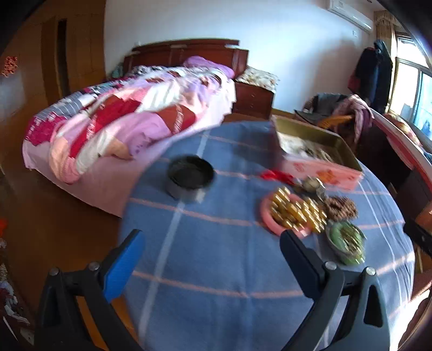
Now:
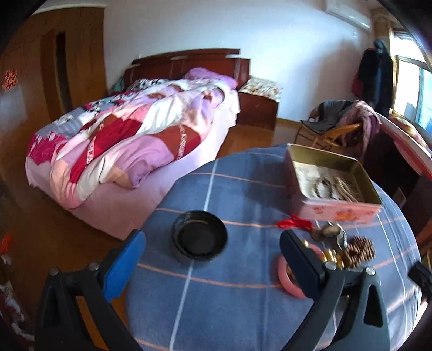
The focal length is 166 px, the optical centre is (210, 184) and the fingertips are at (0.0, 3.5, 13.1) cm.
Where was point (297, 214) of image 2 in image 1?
[278, 170]
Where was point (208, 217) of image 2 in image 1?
[198, 161]
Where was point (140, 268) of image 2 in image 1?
[134, 203]
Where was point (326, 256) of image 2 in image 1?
[307, 203]
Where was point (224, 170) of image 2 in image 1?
[215, 133]
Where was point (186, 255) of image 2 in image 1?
[177, 186]
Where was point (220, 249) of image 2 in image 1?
[207, 183]
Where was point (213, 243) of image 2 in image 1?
[201, 179]
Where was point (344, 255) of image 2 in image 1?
[324, 205]
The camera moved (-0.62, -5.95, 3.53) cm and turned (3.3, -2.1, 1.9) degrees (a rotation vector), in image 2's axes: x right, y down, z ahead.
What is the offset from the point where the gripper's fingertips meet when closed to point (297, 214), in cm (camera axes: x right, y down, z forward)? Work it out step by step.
Same point in image 1: (278, 170)
Lens distortion: too large to triangulate
Estimated depth ~ 22.6 cm
Right of the camera ~ 13.3 cm
Down from the camera ~ 4.7 cm
Offset = (right, down, depth) - fingertips = (13.3, 4.7, 22.6) - (0.0, 3.5, 13.1) = (13.3, 1.2, 9.5) cm
If I closed now, would that point be between the fingertips? no
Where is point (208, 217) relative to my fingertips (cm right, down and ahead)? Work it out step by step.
Same point in image 1: (198, 161)
Lens distortion: small
Corrected for the turn = (198, 161) rotated by (-3.3, 2.1, -1.9) degrees = (204, 171)
Shift in y = 171 - 217 = -46 px
Pixels from centre = 171 - 184 = -13 px
Depth = (focal length * move down - pixels from centre * move ahead) / shift = (166 * (-5.95) - (-13) * 3.53) / (-46) = (-987.7 - (-45.89)) / (-46) = -941.81 / (-46) = 20.5 cm
Right of the camera ~ -0.4 cm
Down from the camera ~ 4.2 cm
Offset = (right, down, depth) - fingertips = (-0.4, 4.2, 20.5) - (0.0, 3.5, 13.1) = (-0.4, 0.7, 7.4) cm
If I closed now, would that point be between the fingertips? no
